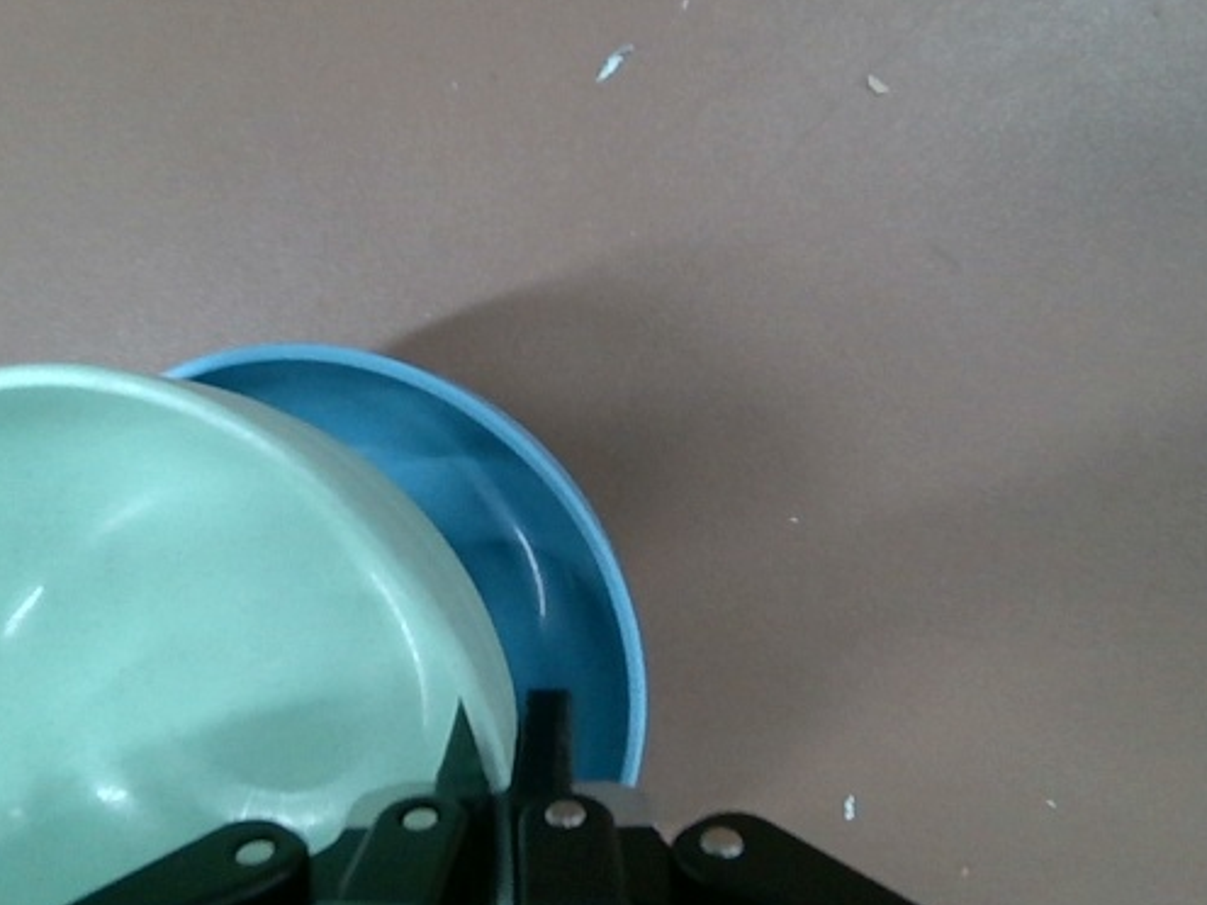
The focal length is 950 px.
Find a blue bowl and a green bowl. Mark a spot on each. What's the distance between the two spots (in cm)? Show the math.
Blue bowl: pixel (509, 509), depth ≈ 21.0 cm
Green bowl: pixel (115, 614), depth ≈ 17.1 cm
Gap across the image ≈ 7.1 cm
Depth gap = 21.0 − 17.1 = 3.9 cm
Total distance = √(gap across the image² + depth gap²) = √(7.1² + 3.9²) = 8.1 cm
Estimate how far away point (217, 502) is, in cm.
16.8
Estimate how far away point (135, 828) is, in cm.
17.2
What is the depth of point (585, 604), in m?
0.208
